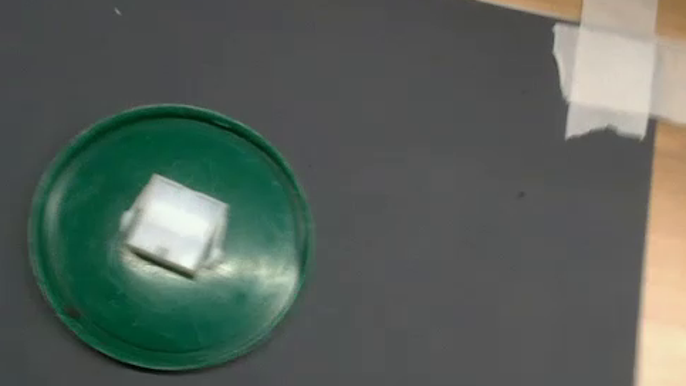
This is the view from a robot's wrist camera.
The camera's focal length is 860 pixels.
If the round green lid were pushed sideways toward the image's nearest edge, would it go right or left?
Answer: left
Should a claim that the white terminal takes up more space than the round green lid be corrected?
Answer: yes
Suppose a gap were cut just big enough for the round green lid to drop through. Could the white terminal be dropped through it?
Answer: yes
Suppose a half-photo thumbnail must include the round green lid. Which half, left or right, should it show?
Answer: left
